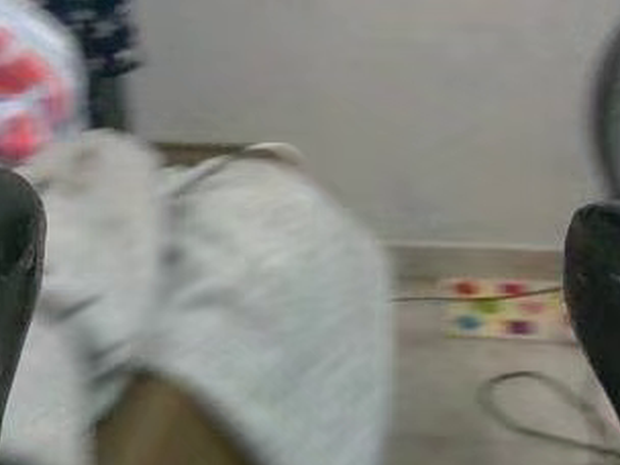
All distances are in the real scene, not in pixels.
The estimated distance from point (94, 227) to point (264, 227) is 0.114 metres.
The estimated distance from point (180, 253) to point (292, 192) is 0.090 metres.
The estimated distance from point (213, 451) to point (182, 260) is 0.080 metres.
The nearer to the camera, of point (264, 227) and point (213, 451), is point (213, 451).
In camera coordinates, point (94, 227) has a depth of 0.283 metres.
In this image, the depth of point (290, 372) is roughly 0.355 metres.
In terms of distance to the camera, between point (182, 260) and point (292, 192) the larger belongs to point (292, 192).
